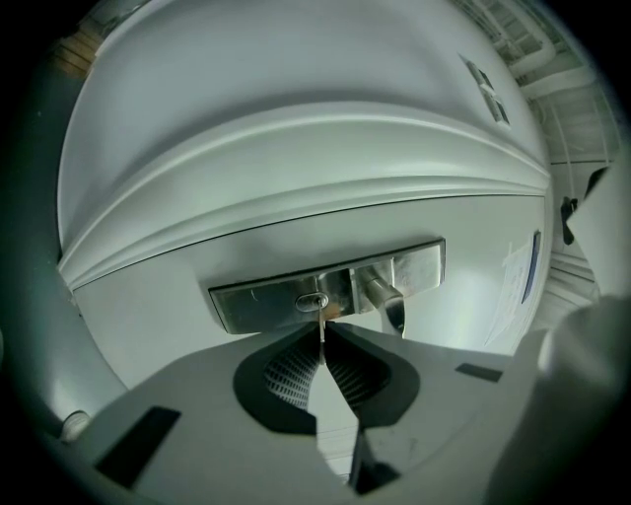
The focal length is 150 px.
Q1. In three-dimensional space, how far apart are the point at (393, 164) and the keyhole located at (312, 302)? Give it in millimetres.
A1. around 187 millimetres

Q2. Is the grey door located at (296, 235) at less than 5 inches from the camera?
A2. no

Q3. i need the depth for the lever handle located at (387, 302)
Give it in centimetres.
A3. around 12.5 centimetres

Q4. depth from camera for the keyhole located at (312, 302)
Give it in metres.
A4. around 0.168 metres

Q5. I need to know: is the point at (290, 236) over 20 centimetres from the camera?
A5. no

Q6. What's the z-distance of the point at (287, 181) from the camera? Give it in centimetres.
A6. around 14.4 centimetres

